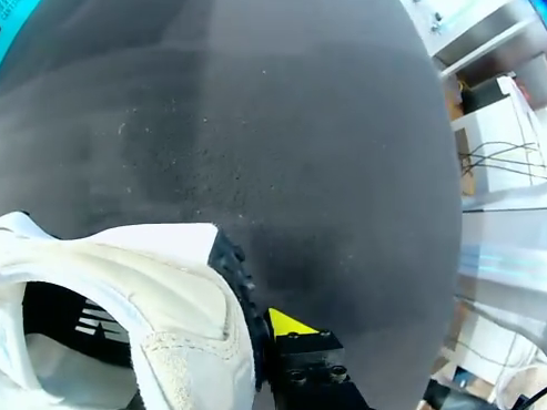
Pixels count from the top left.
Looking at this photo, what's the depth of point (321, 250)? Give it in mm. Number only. 177
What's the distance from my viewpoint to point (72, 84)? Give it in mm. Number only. 141
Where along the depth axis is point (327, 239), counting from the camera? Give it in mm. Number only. 179
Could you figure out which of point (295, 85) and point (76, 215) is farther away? point (295, 85)
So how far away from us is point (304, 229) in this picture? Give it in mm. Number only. 176
